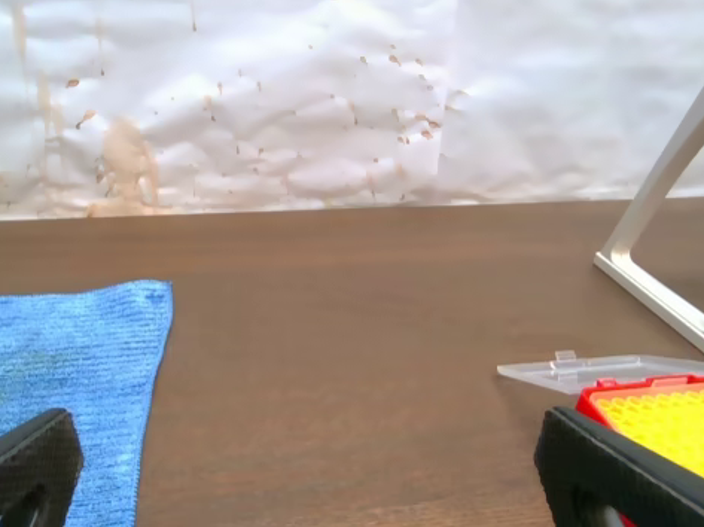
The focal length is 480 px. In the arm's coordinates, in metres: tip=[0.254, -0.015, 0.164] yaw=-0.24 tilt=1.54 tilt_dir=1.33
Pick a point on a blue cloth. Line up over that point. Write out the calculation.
Blue cloth: pixel (63, 350)
Where the gripper would land: below the picture
Gap right in the picture ≈ -0.194 m
Gap up in the picture ≈ 0.221 m
Picture right, in the arm's axes = (cos(yaw), sin(yaw)) = (cos(-0.24), sin(-0.24)) = (0.971, -0.238)
Picture up, in the arm's axes = (-sin(yaw), cos(yaw)) = (0.238, 0.971)
Move = gap right × picture right + gap up × picture up = -0.194 × (0.971, -0.238) + 0.221 × (0.238, 0.971) = (-0.136, 0.261) m
Target = tip + move = (0.254, -0.015) + (-0.136, 0.261) = (0.118, 0.246) m
Length of the move = √((-0.136)² + 0.261²) = 0.294 m
Lined up before moving (within 0.02 m)? 0.294 ≥ 0.02, so no
